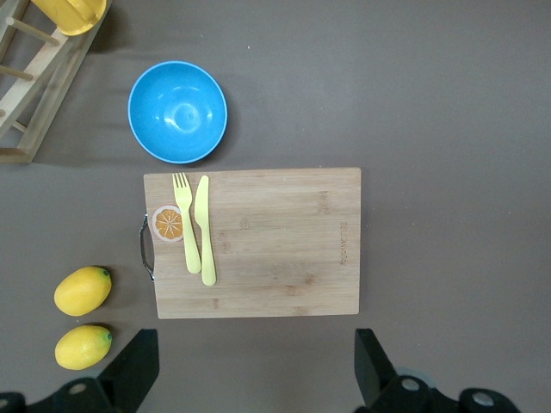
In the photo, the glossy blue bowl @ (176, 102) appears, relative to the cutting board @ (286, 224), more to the left.
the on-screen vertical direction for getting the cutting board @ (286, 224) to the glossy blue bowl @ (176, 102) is up
